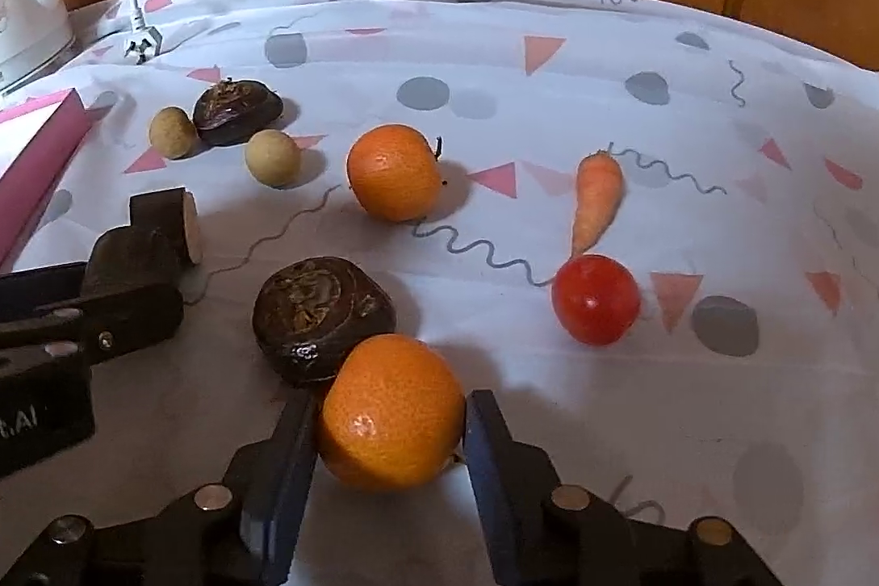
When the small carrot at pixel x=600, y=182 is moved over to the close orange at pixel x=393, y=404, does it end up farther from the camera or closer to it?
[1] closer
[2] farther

1

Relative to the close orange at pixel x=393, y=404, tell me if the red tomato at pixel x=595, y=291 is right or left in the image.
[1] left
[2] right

2

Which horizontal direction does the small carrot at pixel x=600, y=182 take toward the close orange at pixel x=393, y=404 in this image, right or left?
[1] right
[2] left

2

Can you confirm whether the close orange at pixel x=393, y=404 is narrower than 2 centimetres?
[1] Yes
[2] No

2

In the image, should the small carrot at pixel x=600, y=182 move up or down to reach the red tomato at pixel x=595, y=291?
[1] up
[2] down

2

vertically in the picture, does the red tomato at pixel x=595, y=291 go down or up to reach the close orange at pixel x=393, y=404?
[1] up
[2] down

2

